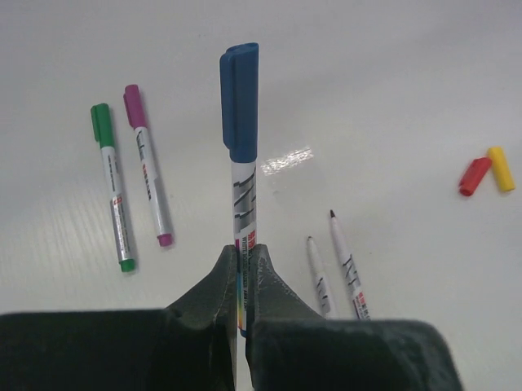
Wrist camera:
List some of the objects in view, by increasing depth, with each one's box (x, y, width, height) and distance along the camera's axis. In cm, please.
green marker: [91, 103, 44, 169]; 25.7 cm
purple marker: [123, 85, 50, 162]; 26.3 cm
red marker cap: [459, 157, 33, 39]; 28.6 cm
yellow marker cap: [487, 147, 28, 45]; 28.7 cm

